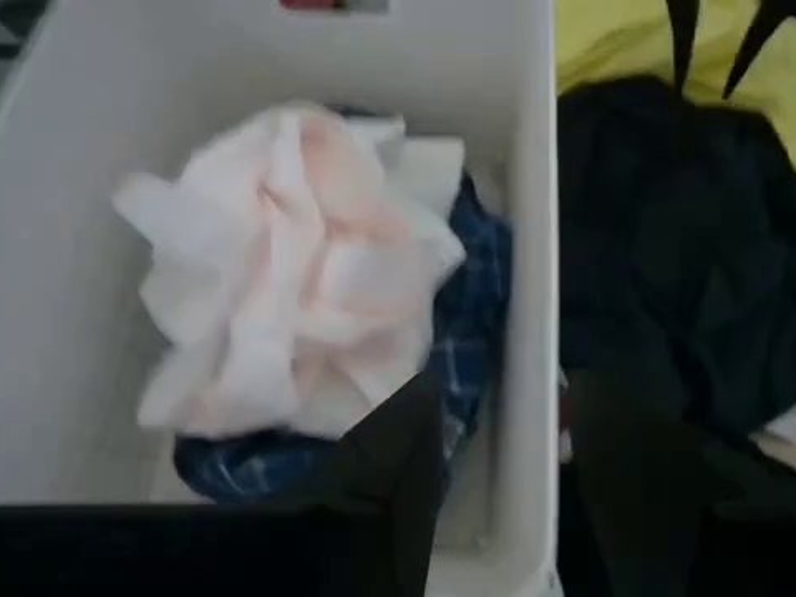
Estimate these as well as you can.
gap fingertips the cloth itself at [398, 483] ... 4.9 centimeters.
